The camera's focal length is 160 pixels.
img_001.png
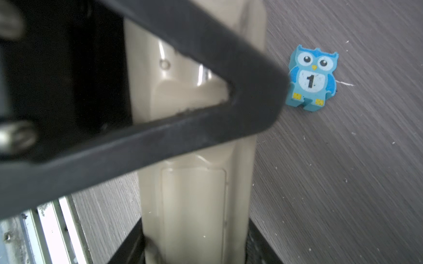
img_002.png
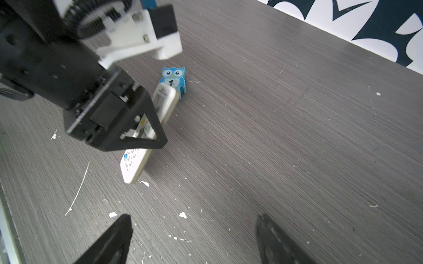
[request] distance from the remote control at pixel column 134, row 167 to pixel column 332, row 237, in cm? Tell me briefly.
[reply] Looks like 28.0 centimetres.
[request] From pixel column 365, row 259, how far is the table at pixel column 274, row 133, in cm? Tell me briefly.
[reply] Somewhere around 18.6 centimetres.
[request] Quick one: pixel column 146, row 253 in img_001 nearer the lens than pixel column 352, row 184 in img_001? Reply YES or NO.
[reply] YES.
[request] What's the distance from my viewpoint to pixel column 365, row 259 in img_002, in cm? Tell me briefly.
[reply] 23.2 centimetres.
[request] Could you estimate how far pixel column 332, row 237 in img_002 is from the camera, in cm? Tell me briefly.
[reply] 23.9 centimetres from the camera.
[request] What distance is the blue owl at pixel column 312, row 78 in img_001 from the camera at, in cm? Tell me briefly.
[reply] I'd estimate 20.8 centimetres.
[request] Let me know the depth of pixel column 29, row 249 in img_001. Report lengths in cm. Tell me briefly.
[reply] Approximately 18.2 centimetres.
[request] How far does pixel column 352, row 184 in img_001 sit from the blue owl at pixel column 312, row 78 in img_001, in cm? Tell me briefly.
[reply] 12.4 centimetres or so.
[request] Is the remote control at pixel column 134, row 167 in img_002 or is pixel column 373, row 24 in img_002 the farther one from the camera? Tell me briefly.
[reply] Pixel column 373, row 24 in img_002 is farther.
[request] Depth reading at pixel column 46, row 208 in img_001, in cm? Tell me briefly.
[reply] The depth is 19.3 centimetres.
